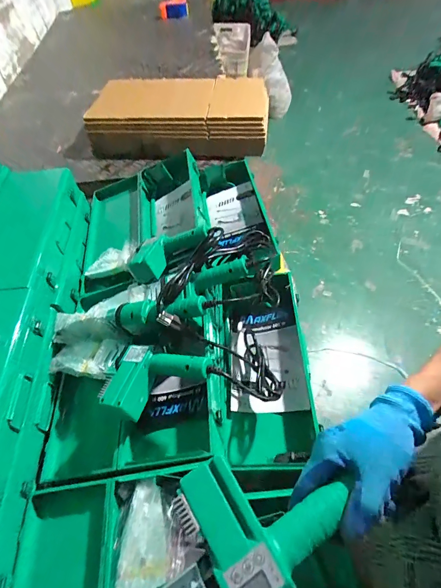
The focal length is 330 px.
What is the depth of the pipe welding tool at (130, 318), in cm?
57.9
